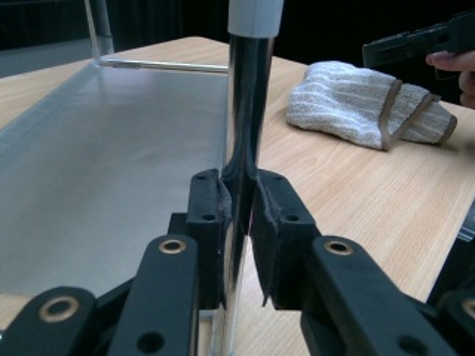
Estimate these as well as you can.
Measured from the camera, the towel is 37.8 cm away.
Judging from the image, the towel is about 17.8 cm long.
